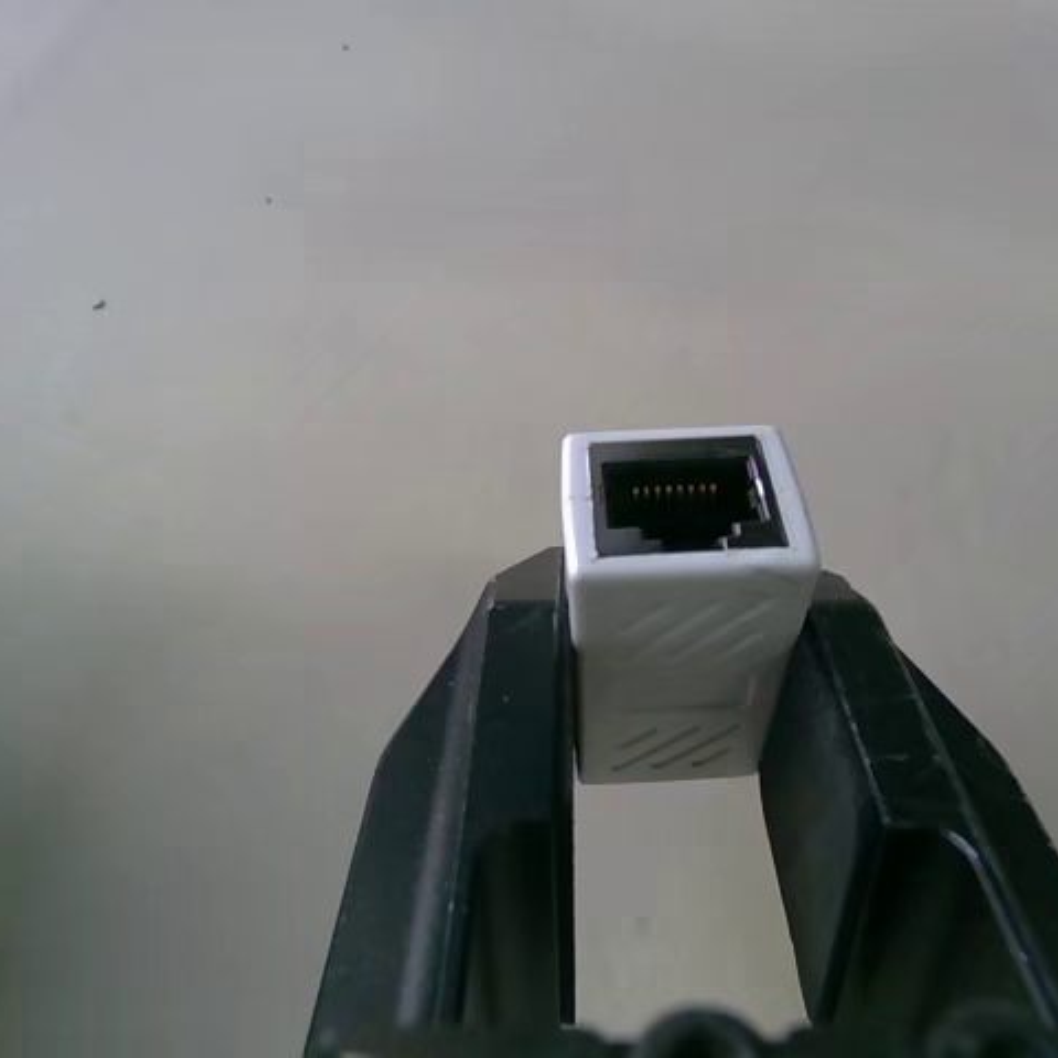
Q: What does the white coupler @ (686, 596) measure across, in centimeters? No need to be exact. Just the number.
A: 2
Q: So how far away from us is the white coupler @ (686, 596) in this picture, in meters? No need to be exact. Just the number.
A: 0.07
